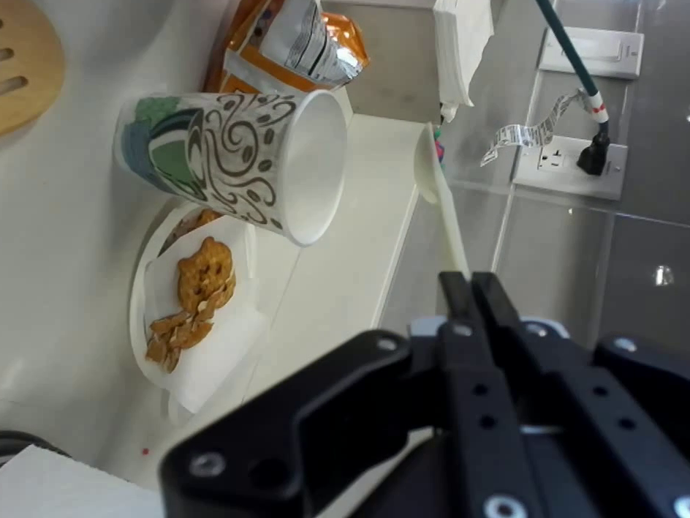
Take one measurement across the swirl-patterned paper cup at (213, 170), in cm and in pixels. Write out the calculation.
True span ≈ 12.2 cm
Endpoints: (134, 173), (343, 166)
Span in the image = √((343 − 134)² + (173 − 166)²) = 209 px
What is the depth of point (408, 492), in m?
0.082
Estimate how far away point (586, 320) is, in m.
0.522
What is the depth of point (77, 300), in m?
0.301
